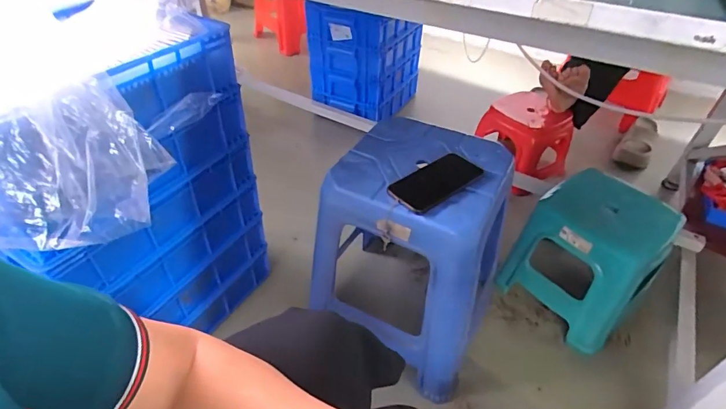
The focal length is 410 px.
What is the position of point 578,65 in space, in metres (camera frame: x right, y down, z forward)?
(0.551, -0.355, 1.046)

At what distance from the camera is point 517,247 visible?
987 mm

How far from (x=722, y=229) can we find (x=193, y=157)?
4.029 feet

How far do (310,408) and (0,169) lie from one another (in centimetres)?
40.8

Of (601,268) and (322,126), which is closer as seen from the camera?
(601,268)

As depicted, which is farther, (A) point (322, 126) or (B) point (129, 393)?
(A) point (322, 126)

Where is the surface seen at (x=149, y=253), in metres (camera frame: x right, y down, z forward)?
(-0.368, 0.084, 0.702)

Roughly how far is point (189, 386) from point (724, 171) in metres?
1.312

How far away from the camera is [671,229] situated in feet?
2.742

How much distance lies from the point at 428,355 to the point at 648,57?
59.2 centimetres

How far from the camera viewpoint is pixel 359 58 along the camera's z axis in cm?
148.5

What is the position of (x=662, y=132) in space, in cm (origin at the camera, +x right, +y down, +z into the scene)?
(105.9, -25.3, 144.3)

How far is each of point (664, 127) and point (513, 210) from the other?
634 millimetres

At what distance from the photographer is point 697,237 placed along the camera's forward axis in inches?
38.50

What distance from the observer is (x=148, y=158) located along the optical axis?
541 millimetres

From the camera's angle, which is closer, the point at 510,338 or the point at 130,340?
the point at 130,340

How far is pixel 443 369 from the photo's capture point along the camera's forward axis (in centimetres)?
78.9

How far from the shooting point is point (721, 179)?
105.2 cm

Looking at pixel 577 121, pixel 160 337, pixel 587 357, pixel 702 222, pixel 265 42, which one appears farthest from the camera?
pixel 265 42

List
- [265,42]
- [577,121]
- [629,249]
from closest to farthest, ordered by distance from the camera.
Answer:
1. [629,249]
2. [577,121]
3. [265,42]

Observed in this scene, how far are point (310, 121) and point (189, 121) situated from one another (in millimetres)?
931

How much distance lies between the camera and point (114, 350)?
270 millimetres

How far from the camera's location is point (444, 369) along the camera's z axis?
0.787 metres
